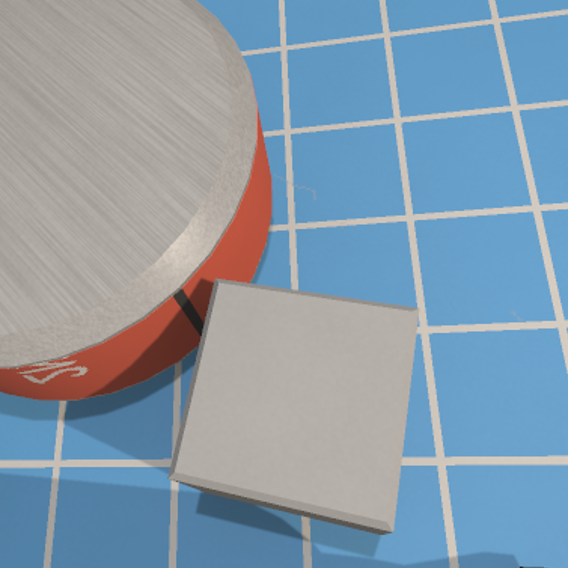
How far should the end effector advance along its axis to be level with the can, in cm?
The can is 2 cm ahead.
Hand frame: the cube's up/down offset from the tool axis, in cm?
Moving 3 cm up aligns it.
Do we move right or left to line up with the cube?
Confirmed: right.
